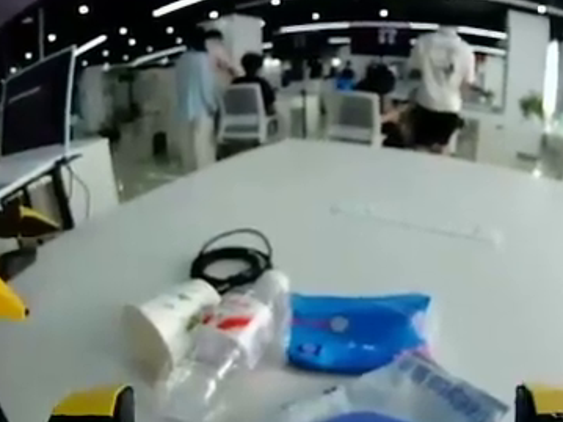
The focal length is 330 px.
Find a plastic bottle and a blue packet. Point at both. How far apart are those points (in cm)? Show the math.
Plastic bottle: at (243, 330), depth ≈ 25.6 cm
Blue packet: at (341, 334), depth ≈ 29.8 cm
Difference across the image ≈ 8.2 cm
Depth difference = 29.8 - 25.6 = 4.2 cm
Distance = √(difference across the image² + depth difference²) = √(8.2² + 4.2²) = 9.2 cm
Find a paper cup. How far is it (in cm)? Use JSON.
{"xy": [157, 327], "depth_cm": 23.6}
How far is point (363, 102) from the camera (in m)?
2.376
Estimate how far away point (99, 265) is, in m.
0.428
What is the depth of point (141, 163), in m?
3.952
